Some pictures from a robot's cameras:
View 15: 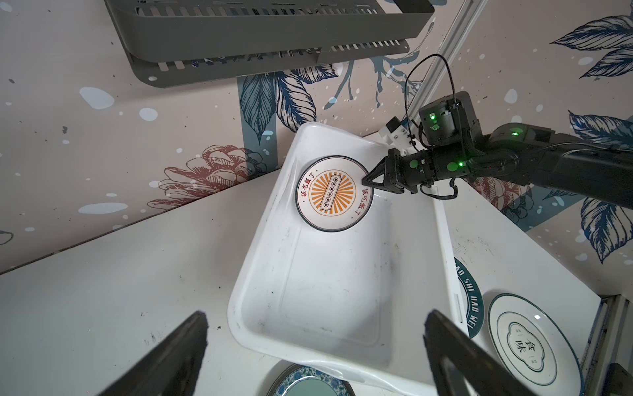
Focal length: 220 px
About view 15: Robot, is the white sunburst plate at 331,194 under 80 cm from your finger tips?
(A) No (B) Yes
B
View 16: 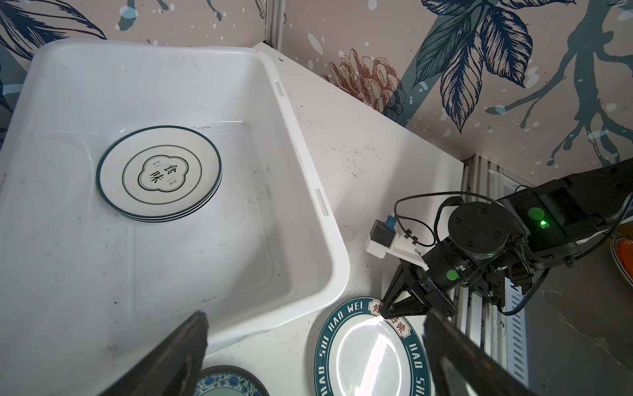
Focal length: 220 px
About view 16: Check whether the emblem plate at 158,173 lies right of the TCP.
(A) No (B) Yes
A
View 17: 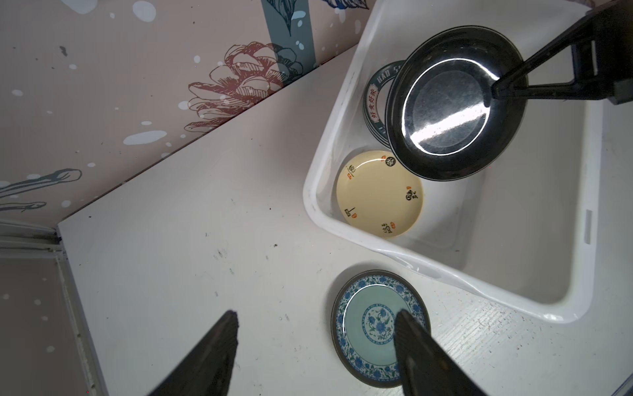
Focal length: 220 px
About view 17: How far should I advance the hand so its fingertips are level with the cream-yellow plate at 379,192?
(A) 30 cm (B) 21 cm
A
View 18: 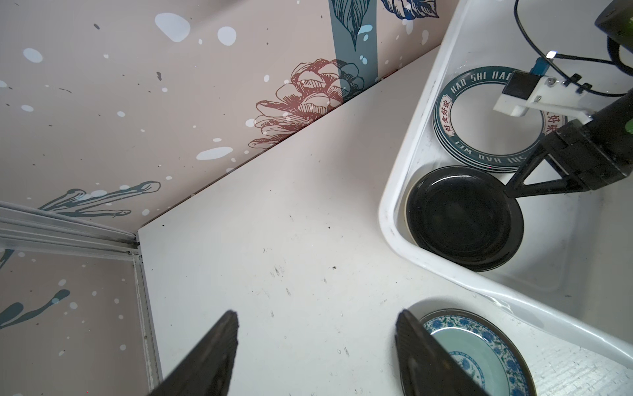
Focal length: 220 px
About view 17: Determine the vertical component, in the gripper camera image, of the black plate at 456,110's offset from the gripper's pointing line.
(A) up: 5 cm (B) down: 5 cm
A
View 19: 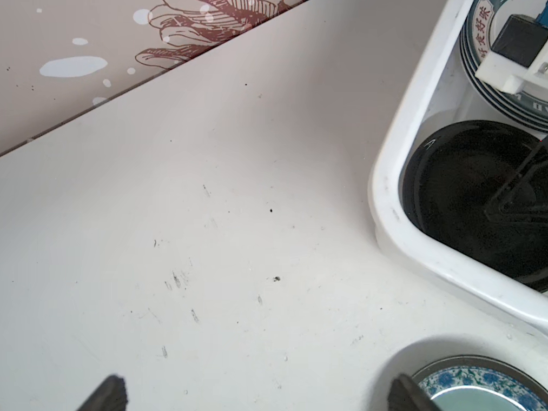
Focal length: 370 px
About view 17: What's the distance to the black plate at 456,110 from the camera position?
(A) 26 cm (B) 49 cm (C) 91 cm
A
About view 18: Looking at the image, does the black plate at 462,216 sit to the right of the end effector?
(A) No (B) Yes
B
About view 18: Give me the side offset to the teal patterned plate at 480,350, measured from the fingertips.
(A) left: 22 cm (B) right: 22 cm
B
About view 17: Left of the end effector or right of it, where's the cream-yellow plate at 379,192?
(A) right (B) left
A
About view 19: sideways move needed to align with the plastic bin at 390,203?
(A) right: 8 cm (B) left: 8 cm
A
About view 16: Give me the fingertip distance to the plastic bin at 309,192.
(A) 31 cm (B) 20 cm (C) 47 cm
B
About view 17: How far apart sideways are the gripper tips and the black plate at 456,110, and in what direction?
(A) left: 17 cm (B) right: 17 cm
B
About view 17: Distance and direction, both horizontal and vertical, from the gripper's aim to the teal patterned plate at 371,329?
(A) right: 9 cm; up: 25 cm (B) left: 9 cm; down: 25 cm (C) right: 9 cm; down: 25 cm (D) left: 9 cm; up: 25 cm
C
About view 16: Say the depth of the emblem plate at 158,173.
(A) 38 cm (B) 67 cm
A
